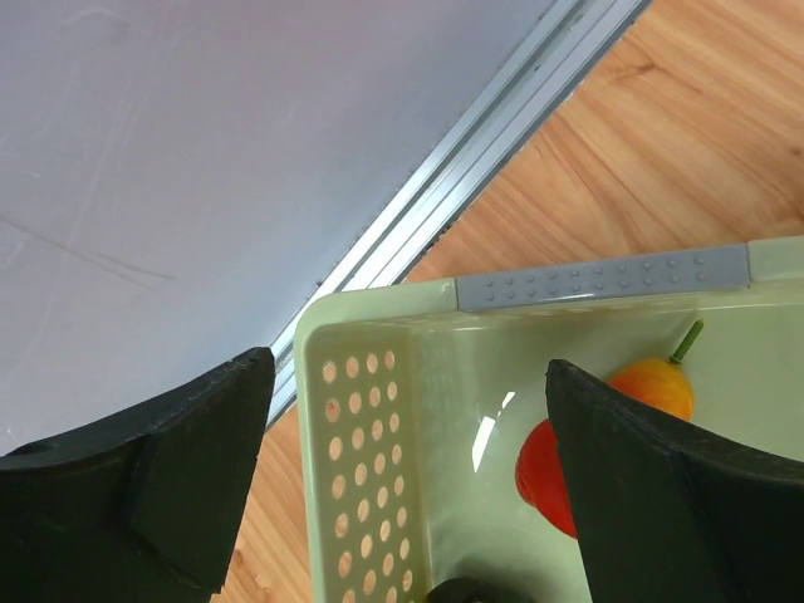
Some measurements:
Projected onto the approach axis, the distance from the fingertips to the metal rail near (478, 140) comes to 6.5 inches.
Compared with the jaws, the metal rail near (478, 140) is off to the right.
